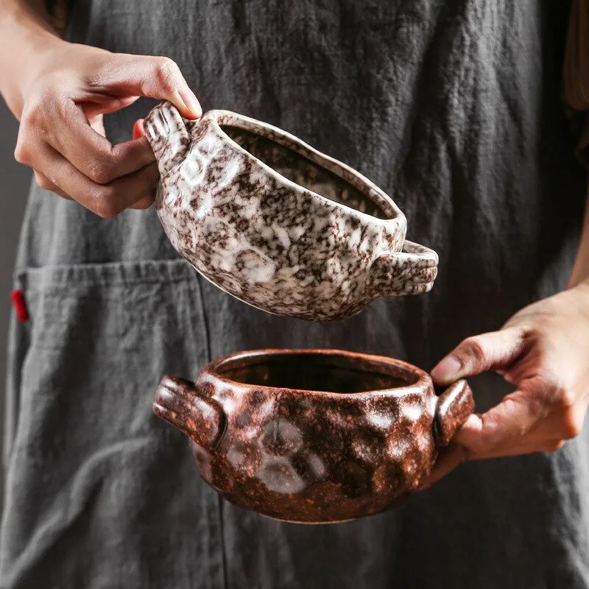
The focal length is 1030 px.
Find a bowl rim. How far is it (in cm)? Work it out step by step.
Pixel: (327, 352)
Endpoints: (205, 367), (431, 378)
Size in the image = √((431 − 205)² + (378 − 367)²) = 226 px
True size ≈ 12.9 cm
Distance from the camera = focal length × true size ÷ size in the image = 1030 × 12.9 ÷ 226 = 58.8 cm
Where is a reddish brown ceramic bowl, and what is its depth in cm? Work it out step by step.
Pixel: (312, 429)
Endpoints: (155, 414), (453, 434)
Size in the image = √((453 − 155)² + (434 − 414)²) = 299 px
True size ≈ 16.0 cm
Distance from the camera = focal length × true size ÷ size in the image = 1030 × 16.0 ÷ 299 = 55.1 cm
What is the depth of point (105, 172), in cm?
57.2
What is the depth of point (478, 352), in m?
0.620
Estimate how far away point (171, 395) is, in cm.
57.7
